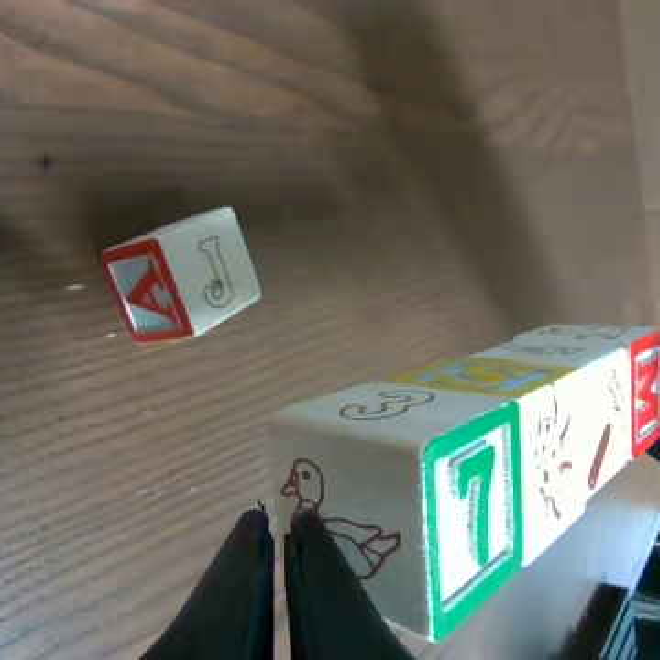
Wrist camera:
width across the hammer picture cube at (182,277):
41mm
